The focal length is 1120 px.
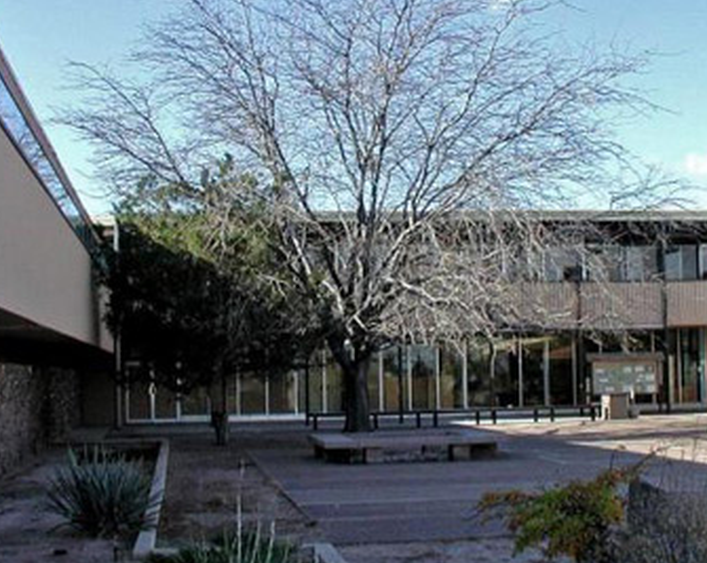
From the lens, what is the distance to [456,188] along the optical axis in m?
21.6

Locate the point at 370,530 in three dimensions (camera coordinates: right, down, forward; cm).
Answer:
(19, 270, 1223)

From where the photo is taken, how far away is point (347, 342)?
23.0 meters

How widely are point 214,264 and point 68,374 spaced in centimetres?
1119

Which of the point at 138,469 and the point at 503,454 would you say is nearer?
the point at 138,469

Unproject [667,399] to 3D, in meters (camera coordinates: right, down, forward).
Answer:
(11.01, 4.13, 38.81)

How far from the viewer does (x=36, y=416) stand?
81.6ft

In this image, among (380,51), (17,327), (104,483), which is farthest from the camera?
(380,51)

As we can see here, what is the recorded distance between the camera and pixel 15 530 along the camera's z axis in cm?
1229

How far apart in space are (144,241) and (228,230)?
2.90 meters

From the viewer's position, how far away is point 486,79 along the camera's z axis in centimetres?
2132

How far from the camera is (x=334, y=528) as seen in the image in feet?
40.9

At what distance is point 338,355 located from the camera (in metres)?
23.6

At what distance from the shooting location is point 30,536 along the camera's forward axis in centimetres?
1178

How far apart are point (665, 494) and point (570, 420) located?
27888 millimetres

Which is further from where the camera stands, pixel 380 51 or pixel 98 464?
pixel 380 51

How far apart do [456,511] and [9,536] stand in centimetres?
516

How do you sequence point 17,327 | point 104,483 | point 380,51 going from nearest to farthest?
point 104,483
point 17,327
point 380,51

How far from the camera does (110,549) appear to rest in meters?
10.7

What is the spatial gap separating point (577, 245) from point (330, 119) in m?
5.38

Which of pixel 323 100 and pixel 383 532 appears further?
pixel 323 100

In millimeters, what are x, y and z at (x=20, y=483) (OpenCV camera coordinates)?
(-5160, 3136, 17704)

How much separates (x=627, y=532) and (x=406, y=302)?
1413cm
